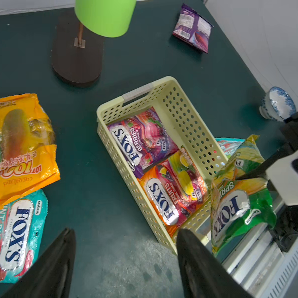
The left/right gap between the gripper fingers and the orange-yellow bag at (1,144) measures 0.20m left.
